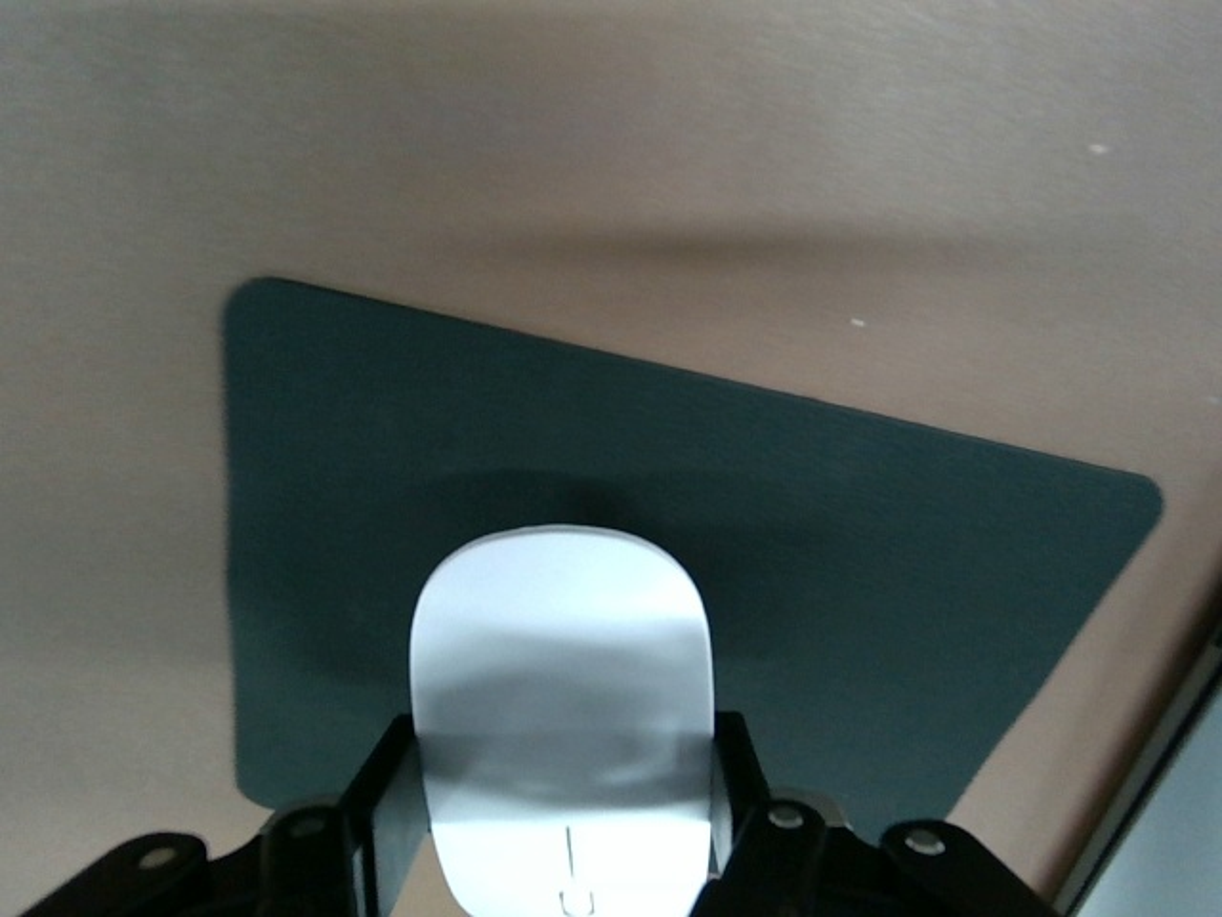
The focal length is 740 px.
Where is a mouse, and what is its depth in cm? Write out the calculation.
Position in the image: (562, 648)
Opposite edges: (415, 721), (713, 721)
Size in pixels = 713 − 415 = 298 px
Actual size ≈ 5.9 cm
Depth = focal length × actual size ÷ size in pixels = 740 × 5.9 ÷ 298 = 14.7 cm
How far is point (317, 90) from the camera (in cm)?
12.7
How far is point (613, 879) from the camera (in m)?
0.16
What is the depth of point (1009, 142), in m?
0.13
